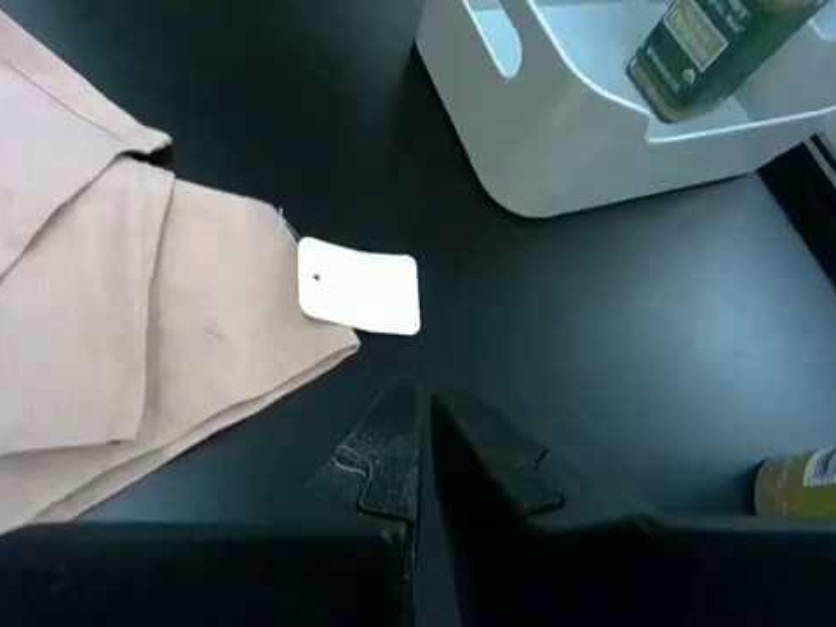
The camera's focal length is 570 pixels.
(1) Reading the picture like a line of English text, which of the white tag at x=359, y=286 or the green-lidded spice jar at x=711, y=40 would you reach first?
Solution: The white tag.
(2) In a mirrored copy of this image, which would be further left, the green-lidded spice jar or the white tag at x=359, y=286?
Solution: The green-lidded spice jar.
